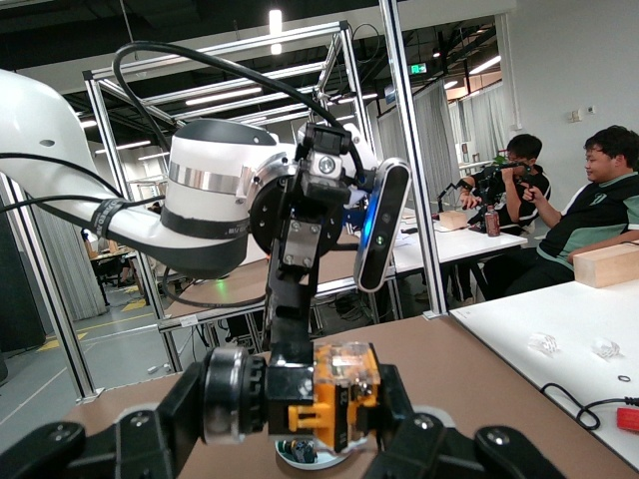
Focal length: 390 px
The camera is separated from the point at (x=339, y=420) by 13.2 centimeters.
The distance separating the point at (x=462, y=242) and the point at (x=418, y=319) is roughly 105.2 centimeters.
The direct distance between the point at (x=440, y=383) and the point at (x=119, y=394) works out to 95.6 centimeters.
Seen from the camera, the point at (x=596, y=249) lies at a depth of 126.5 centimeters.
The distance from the camera to the point at (x=462, y=242) comes out to 216.8 centimeters.
The estimated depth of the point at (x=119, y=394) from the camera is 118.1 centimeters.
Of the point at (x=440, y=383) and the point at (x=418, y=319), the one farther from the camera is the point at (x=418, y=319).
The point at (x=593, y=318) appears at a camera distance of 102.7 centimeters.
